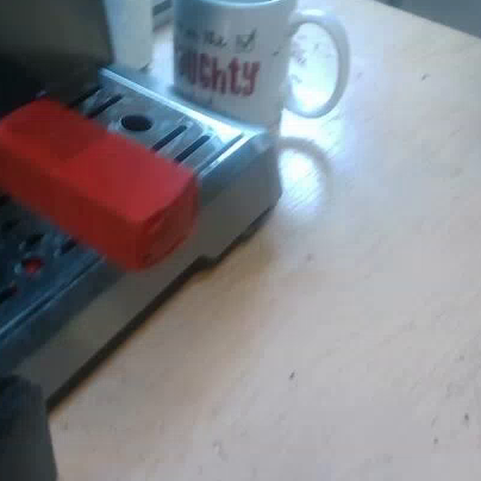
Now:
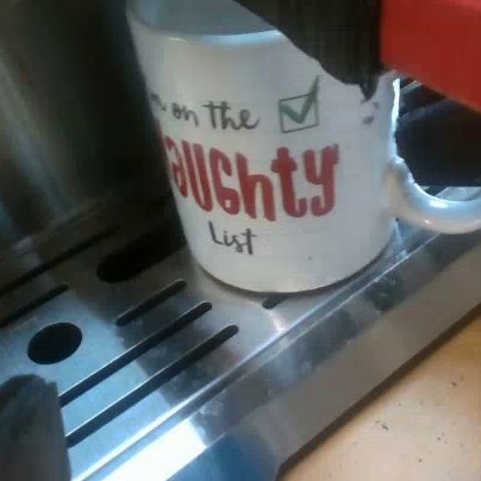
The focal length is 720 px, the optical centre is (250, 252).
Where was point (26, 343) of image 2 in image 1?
out of view
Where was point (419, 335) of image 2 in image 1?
[92, 342]
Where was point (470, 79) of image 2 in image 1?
[46, 203]
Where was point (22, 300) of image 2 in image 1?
out of view
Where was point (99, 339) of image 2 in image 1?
out of view
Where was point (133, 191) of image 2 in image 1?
out of view
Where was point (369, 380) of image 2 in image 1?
[51, 386]
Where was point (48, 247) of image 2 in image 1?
out of view
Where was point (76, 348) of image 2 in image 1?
out of view
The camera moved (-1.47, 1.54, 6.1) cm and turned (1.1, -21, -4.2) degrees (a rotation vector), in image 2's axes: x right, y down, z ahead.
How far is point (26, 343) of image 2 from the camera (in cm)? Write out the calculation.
In image 1: out of view, so can't triangulate
Depth by eye: about 24.6 cm
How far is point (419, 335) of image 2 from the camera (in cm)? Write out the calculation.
In image 1: (92, 342)
Lens distortion: small
With the camera's turn undone = (92, 342) rotated by (-1.1, 21, 4.2) degrees = (352, 353)
Shift in x = 352 - 419 = -67 px
Pixels from centre = 352 - 250 = 102 px
Depth = (focal length * move right - pixels from centre * move ahead) / shift = (720 * (-1.47) - 102 * 6.1) / (-67) = (-1058.4 - 622.2) / (-67) = -1680.6 / (-67) = 25.1 cm
